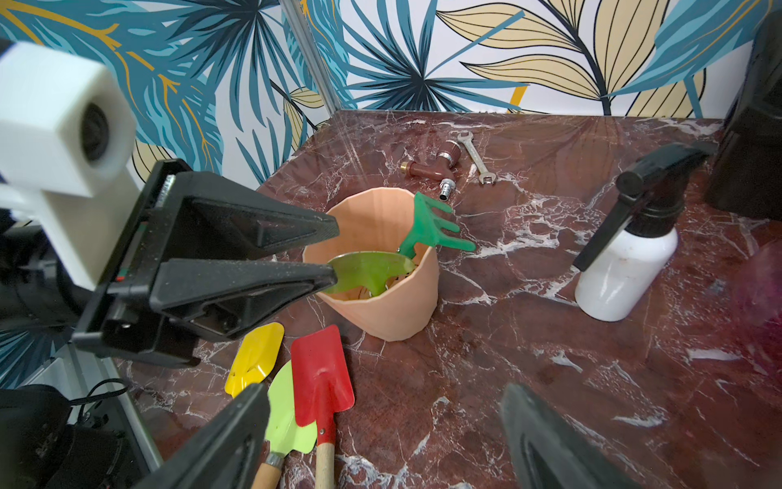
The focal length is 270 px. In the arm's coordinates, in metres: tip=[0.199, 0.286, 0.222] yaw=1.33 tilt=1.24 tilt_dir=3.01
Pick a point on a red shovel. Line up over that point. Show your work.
Red shovel: pixel (321, 379)
Spot straight below the gripper: (454, 472)
Offset right in the image ≈ -0.141 m
Offset up in the image ≈ 0.083 m
Image right, in the arm's axes = (cos(yaw), sin(yaw)) = (cos(1.33), sin(1.33)) = (0.238, 0.971)
Image up, in the arm's axes = (-sin(yaw), cos(yaw)) = (-0.971, 0.238)
Move = offset right * image right + offset up * image up = -0.141 * (0.238, 0.971) + 0.083 * (-0.971, 0.238) = (-0.114, -0.117) m
New position = tip + move = (0.199, 0.286) + (-0.114, -0.117) = (0.085, 0.169) m
Distance to move = sqrt((-0.114)^2 + (-0.117)^2) = 0.163 m
Lined up already (within 0.02 m)? 0.163 >= 0.02, so no
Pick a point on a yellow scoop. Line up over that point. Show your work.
Yellow scoop: pixel (253, 362)
Spot straight below the gripper: (454, 472)
Offset right in the image ≈ -0.227 m
Offset up in the image ≈ 0.103 m
Image right, in the arm's axes = (cos(yaw), sin(yaw)) = (cos(1.33), sin(1.33)) = (0.238, 0.971)
Image up, in the arm's axes = (-sin(yaw), cos(yaw)) = (-0.971, 0.238)
Move = offset right * image right + offset up * image up = -0.227 * (0.238, 0.971) + 0.103 * (-0.971, 0.238) = (-0.154, -0.196) m
New position = tip + move = (0.199, 0.286) + (-0.154, -0.196) = (0.045, 0.090) m
Distance to move = sqrt((-0.154)^2 + (-0.196)^2) = 0.249 m
Lined up already (within 0.02 m)? 0.249 >= 0.02, so no
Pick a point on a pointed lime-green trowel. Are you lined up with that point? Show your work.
Pointed lime-green trowel: pixel (286, 437)
Spot straight below the gripper: (454, 472)
Offset right in the image ≈ -0.174 m
Offset up in the image ≈ 0.032 m
Image right, in the arm's axes = (cos(yaw), sin(yaw)) = (cos(1.33), sin(1.33)) = (0.238, 0.971)
Image up, in the arm's axes = (-sin(yaw), cos(yaw)) = (-0.971, 0.238)
Move = offset right * image right + offset up * image up = -0.174 * (0.238, 0.971) + 0.032 * (-0.971, 0.238) = (-0.072, -0.161) m
New position = tip + move = (0.199, 0.286) + (-0.072, -0.161) = (0.127, 0.125) m
Distance to move = sqrt((-0.072)^2 + (-0.161)^2) = 0.176 m
Lined up (within 0.02 m)? 0.176 >= 0.02, so no
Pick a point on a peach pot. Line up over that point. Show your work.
Peach pot: pixel (373, 216)
Spot straight below the gripper: (454, 472)
Offset right in the image ≈ -0.049 m
Offset up in the image ≈ 0.218 m
Image right, in the arm's axes = (cos(yaw), sin(yaw)) = (cos(1.33), sin(1.33)) = (0.238, 0.971)
Image up, in the arm's axes = (-sin(yaw), cos(yaw)) = (-0.971, 0.238)
Move = offset right * image right + offset up * image up = -0.049 * (0.238, 0.971) + 0.218 * (-0.971, 0.238) = (-0.223, 0.004) m
New position = tip + move = (0.199, 0.286) + (-0.223, 0.004) = (-0.024, 0.290) m
Distance to move = sqrt((-0.223)^2 + 0.004^2) = 0.223 m
Lined up already (within 0.02 m)? 0.223 >= 0.02, so no
